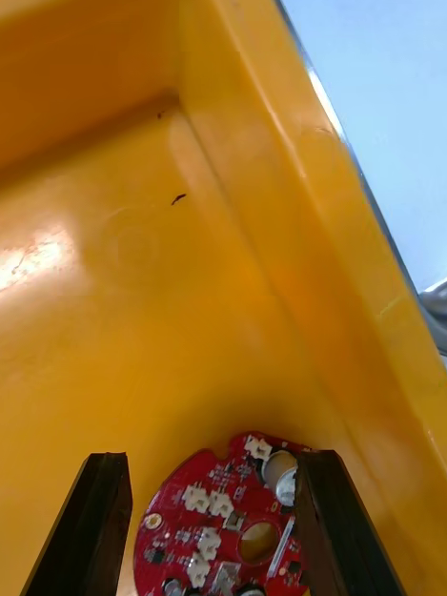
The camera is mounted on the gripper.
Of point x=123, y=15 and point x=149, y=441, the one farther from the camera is point x=149, y=441.
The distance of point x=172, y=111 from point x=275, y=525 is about 18.9 centimetres.
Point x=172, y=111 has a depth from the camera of 16.1 centimetres.
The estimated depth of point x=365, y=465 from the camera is 18.0 centimetres.
